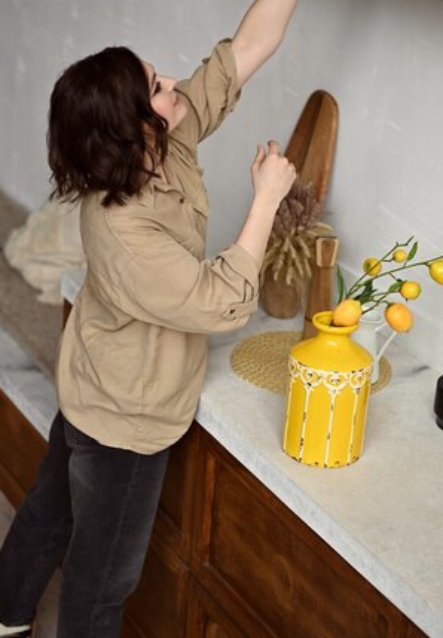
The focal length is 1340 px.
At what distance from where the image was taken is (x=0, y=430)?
3.30 metres

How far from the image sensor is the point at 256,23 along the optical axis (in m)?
2.37

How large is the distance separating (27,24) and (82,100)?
1930mm

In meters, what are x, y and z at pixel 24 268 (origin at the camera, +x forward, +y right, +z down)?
(3.69, -0.54, -0.14)

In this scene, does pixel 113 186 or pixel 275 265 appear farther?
pixel 275 265

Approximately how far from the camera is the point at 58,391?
2.38m

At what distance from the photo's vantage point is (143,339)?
223 centimetres

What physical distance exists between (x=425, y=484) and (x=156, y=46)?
4.99 feet

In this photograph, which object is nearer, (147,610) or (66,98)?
(66,98)

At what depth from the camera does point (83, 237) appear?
84.6 inches

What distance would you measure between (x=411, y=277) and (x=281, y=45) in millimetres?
588

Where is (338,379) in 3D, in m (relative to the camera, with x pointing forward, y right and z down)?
(2.09, 0.18, 0.10)

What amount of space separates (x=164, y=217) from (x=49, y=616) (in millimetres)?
1153

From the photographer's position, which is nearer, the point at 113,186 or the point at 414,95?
the point at 113,186

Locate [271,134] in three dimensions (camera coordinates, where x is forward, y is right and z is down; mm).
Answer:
(2862, 106, -394)

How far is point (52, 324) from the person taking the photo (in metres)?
3.43

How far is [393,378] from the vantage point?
2426 millimetres

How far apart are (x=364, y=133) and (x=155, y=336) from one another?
25.3 inches

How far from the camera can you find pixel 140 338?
2230 millimetres

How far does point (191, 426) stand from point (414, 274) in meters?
0.52

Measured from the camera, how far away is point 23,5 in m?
3.85
